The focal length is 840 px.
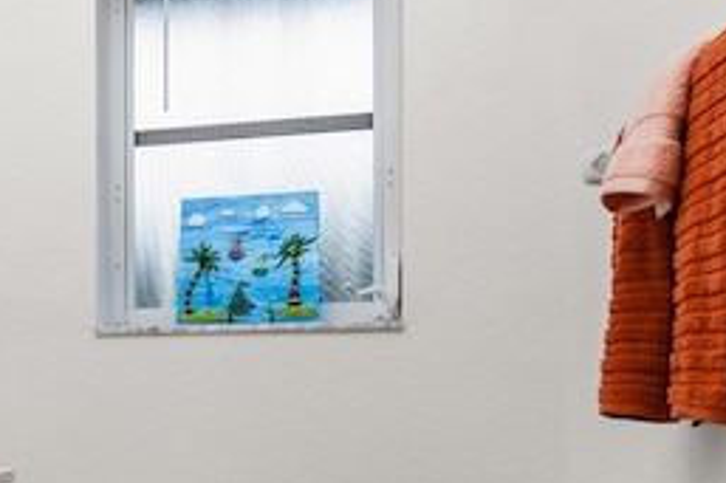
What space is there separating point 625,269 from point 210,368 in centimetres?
88

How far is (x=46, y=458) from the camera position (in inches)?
63.4

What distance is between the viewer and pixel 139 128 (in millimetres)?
1864

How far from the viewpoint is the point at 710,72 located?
89 centimetres

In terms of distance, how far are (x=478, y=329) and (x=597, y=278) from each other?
0.85 ft

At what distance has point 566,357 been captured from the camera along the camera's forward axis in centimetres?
167

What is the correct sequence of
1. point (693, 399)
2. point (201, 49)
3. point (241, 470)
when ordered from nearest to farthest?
1. point (693, 399)
2. point (241, 470)
3. point (201, 49)

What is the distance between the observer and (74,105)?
1748 millimetres

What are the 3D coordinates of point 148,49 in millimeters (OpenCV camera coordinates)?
(-487, -426, 1902)

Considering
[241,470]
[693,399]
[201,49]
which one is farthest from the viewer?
[201,49]

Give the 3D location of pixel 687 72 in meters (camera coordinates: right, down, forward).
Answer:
(0.30, -0.15, 0.94)

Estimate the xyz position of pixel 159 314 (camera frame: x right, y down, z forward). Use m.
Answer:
(-0.45, 0.16, 1.79)

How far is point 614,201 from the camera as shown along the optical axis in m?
0.99

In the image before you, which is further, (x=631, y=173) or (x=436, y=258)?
(x=436, y=258)

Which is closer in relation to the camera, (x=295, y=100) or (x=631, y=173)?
(x=631, y=173)

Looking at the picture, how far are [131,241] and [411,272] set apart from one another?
2.00 feet

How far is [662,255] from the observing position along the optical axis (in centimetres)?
101

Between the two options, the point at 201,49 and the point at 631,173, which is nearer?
the point at 631,173

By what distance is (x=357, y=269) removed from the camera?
5.93ft

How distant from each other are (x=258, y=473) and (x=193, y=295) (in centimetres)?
41

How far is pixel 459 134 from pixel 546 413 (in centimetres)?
56

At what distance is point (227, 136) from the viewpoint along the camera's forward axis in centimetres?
187

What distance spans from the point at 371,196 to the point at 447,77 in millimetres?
268
